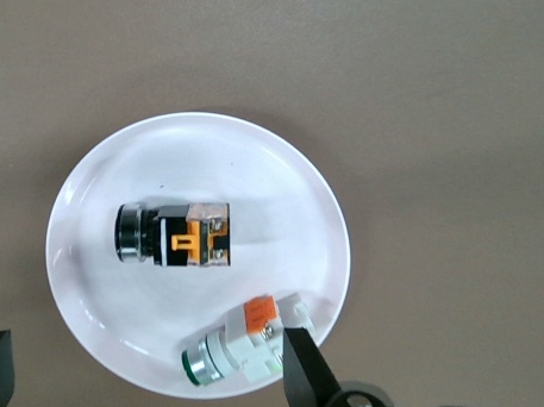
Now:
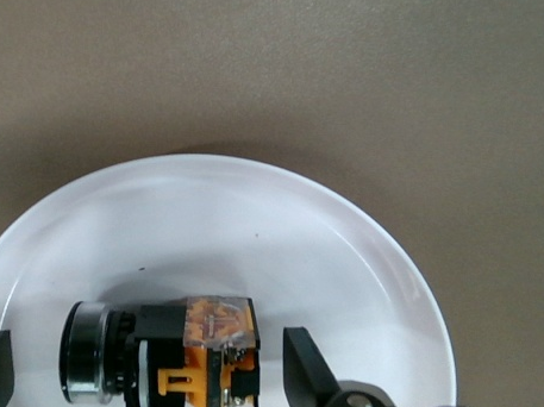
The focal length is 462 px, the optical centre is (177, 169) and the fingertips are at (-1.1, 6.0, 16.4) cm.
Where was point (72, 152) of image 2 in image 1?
[117, 115]
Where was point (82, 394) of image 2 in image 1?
[128, 255]
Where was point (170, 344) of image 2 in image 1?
[178, 220]
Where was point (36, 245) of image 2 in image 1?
[97, 171]
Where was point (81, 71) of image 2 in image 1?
[123, 65]
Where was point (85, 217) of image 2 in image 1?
[126, 154]
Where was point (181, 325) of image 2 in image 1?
[185, 211]
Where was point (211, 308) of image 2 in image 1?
[204, 208]
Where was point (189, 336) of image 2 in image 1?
[190, 216]
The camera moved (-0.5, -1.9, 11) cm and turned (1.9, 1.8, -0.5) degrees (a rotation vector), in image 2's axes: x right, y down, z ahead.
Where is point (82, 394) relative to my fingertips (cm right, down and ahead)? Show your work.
Match in image 1: (128, 255)
Lens distortion: small
Without the rotation = (128, 255) rotated by (-1.9, -1.8, 0.5) degrees = (112, 271)
Shift in y = 271 - 394 = -123 px
Pixels from centre = 271 - 169 = 102 px
Depth = (focal length * move down - pixels from centre * move ahead) / shift = (462 * (-1.9) - 102 * 11) / (-123) = (-877.8 - 1122) / (-123) = -1999.8 / (-123) = 16.3 cm
Right of the camera = (x - centre x) * depth / focal length = (82 - 177) * 16.3 / 462 = -3.4 cm
Down from the camera = (y - centre y) * depth / focal length = (394 - 169) * 16.3 / 462 = 7.9 cm
From the fingertips = (right, down, depth) - fingertips = (-3.4, 7.9, 16.3) - (-1.1, 6.0, 16.4) = (-2.3, 1.9, -0.1) cm
Between the fingers? no
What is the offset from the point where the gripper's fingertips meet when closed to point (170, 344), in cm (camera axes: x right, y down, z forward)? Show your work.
Match in image 1: (178, 220)
Lens distortion: small
Without the rotation = (178, 220) rotated by (-1.9, -1.8, 0.5) degrees = (163, 236)
Shift in y = 236 - 344 = -108 px
Pixels from centre = 236 - 169 = 67 px
Depth = (focal length * move down - pixels from centre * move ahead) / shift = (462 * (-1.9) - 67 * 11) / (-108) = (-877.8 - 737) / (-108) = -1614.8 / (-108) = 15.0 cm
Right of the camera = (x - centre x) * depth / focal length = (170 - 177) * 15.0 / 462 = -0.2 cm
Down from the camera = (y - centre y) * depth / focal length = (344 - 169) * 15.0 / 462 = 5.7 cm
From the fingertips = (right, down, depth) - fingertips = (-0.2, 5.7, 15.0) - (-1.1, 6.0, 16.4) = (0.9, -0.3, -1.4) cm
Between the fingers? yes
